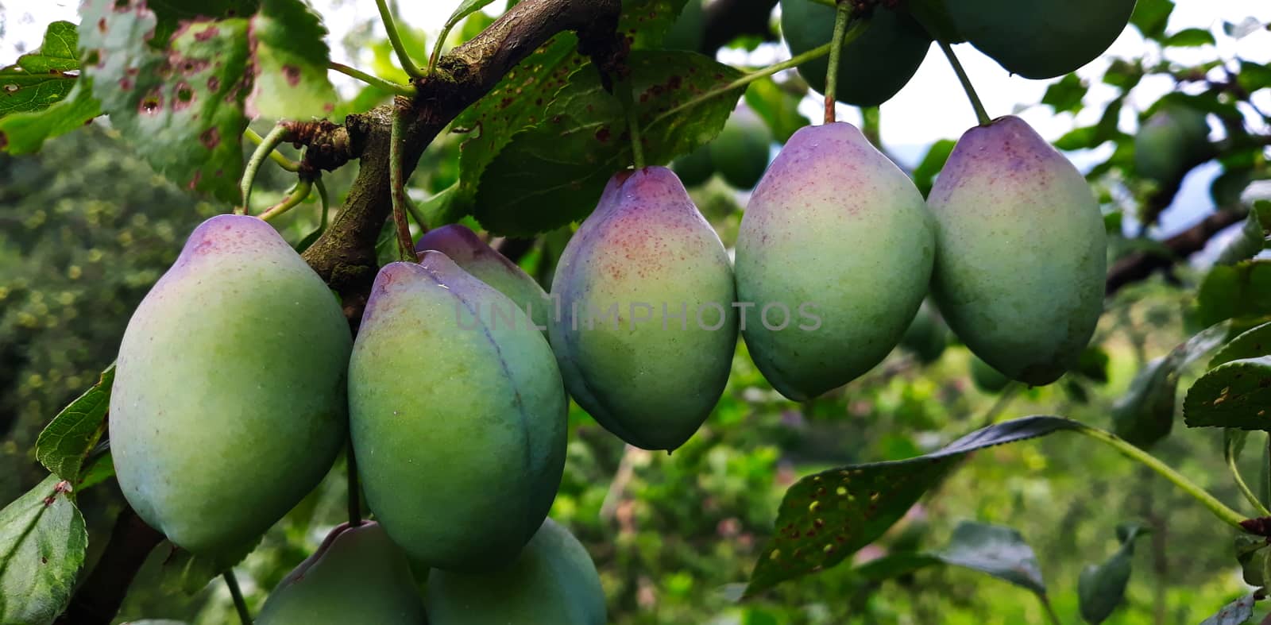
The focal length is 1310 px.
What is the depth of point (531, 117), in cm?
23.0
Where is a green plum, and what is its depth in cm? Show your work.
Location: (229, 387)
Edges: (196, 553), (262, 222)
Size in the image = sqrt((262 - 196)^2 + (553 - 222)^2) = 338 px
Physical size: about 4.4 cm
Distance from the camera = focal length * physical size / size in the image = 1310 * 4.4 / 338 = 17.1 cm
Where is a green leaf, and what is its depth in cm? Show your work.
Location: (868, 501)
Edges: (747, 587), (1069, 419)
Size in the image = sqrt((1069 - 747)^2 + (587 - 419)^2) = 363 px
Physical size: about 6.9 cm
Distance from the camera = focal length * physical size / size in the image = 1310 * 6.9 / 363 = 24.9 cm
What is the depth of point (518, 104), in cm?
22.8
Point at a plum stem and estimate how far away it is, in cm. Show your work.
Location: (1167, 474)
Edges: (1079, 425), (1247, 530)
Size in the image = sqrt((1247 - 1079)^2 + (530 - 425)^2) = 198 px
Physical size: about 3.7 cm
Distance from the camera = focal length * physical size / size in the image = 1310 * 3.7 / 198 = 24.5 cm
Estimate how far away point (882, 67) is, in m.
0.223
